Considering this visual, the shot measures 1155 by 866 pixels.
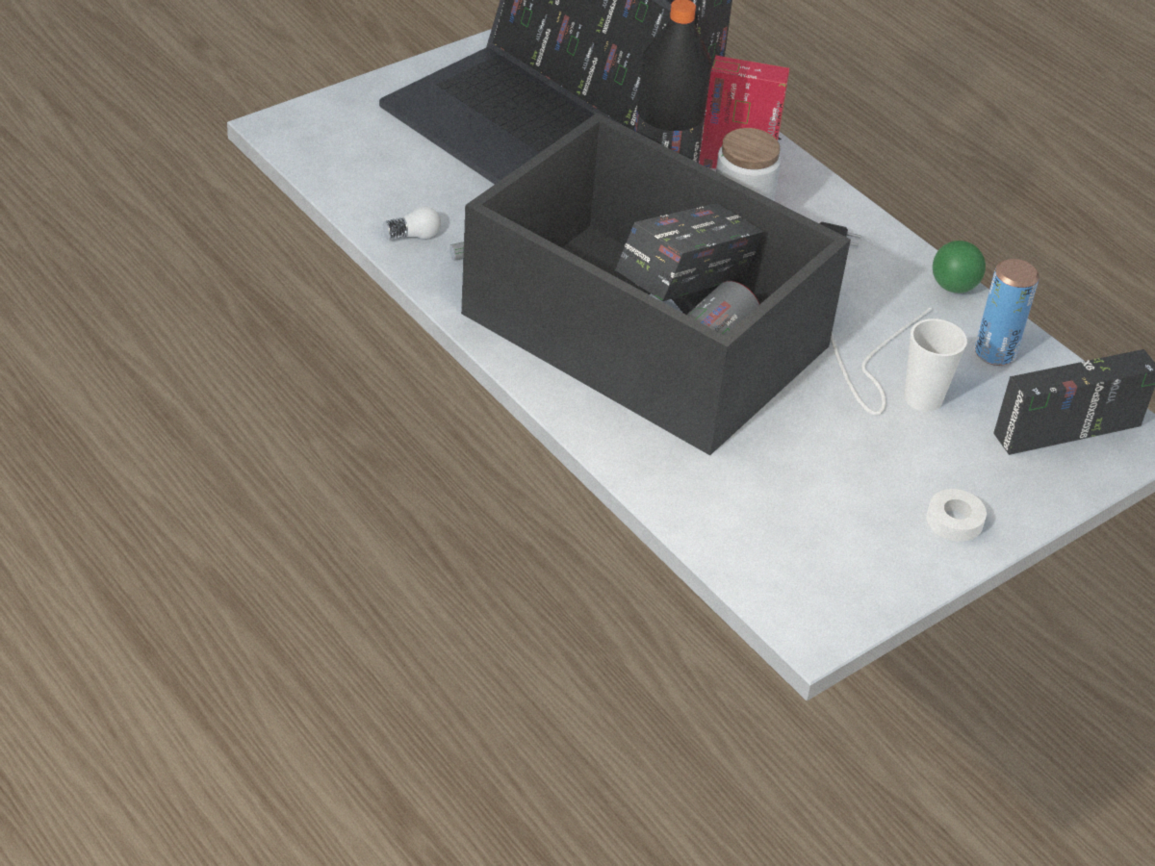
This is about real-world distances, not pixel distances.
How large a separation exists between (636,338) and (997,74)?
231.6 centimetres

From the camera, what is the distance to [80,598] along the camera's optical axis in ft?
10.350

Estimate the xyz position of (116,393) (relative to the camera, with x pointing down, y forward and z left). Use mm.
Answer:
(-69, 3494, 792)

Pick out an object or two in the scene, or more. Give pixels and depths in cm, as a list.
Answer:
- can (1006,312): 246.6 cm
- ball (959,267): 258.0 cm

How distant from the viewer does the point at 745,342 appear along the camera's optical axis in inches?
90.50

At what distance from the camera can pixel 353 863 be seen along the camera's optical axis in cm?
284.0

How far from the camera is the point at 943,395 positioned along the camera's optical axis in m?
2.450

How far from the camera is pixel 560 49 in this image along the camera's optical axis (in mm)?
2859

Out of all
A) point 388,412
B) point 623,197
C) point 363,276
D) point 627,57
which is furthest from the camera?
point 363,276

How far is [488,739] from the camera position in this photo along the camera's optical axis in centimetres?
301.2

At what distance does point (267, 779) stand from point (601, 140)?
1057 mm

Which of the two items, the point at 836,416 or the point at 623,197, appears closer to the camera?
the point at 836,416

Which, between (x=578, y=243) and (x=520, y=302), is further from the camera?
(x=578, y=243)

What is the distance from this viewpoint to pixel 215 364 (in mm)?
3564

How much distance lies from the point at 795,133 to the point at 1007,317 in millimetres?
1786

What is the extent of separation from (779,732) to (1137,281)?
137.0 centimetres

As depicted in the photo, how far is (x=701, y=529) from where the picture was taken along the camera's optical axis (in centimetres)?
229.1

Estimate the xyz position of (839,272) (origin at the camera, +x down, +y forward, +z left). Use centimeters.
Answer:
(-19.2, 244.0, -31.5)
